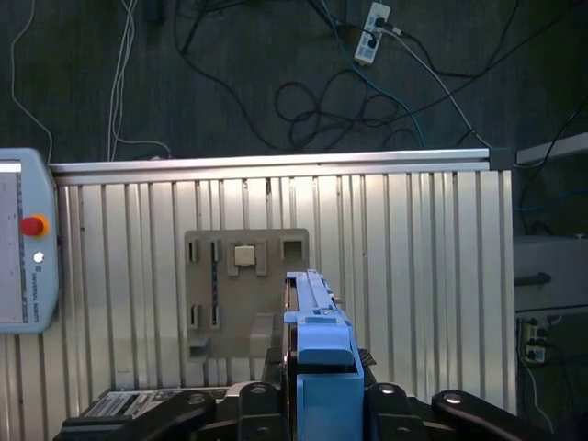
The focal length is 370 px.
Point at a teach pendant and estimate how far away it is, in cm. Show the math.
Pixel: (23, 240)
Opposite edges: (29, 148), (29, 333)
Size in pixels = 333 - 148 = 185 px
Physical size ≈ 29.3 cm
Distance = focal length · physical size / size in pixels = 370 · 29.3 / 185 = 58.6 cm
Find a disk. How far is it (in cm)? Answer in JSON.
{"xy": [317, 316], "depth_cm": 13.0}
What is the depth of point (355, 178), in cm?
61.7
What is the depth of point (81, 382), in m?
0.61
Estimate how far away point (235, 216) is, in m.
0.61
